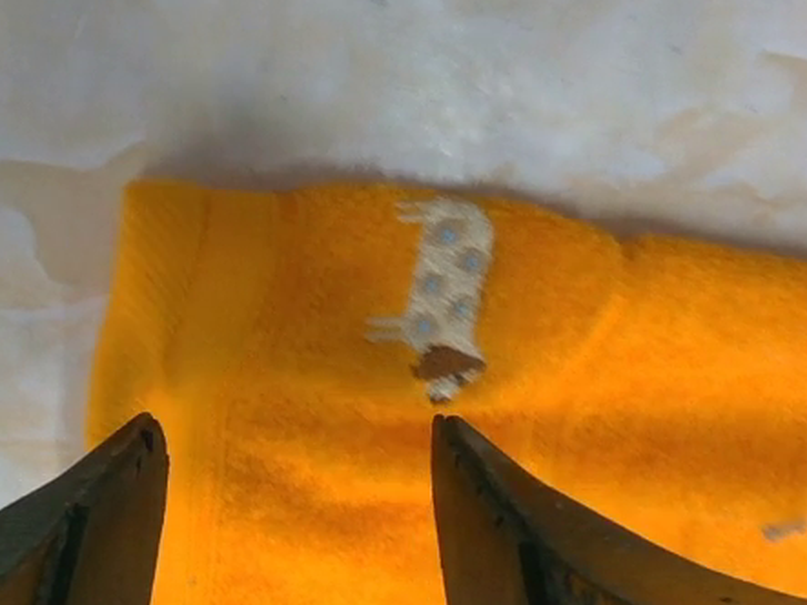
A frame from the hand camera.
The camera depth at the orange towel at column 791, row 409 is 18.5 cm.
The side-to-side move that centers the gripper on the orange towel is 11.7 cm right.
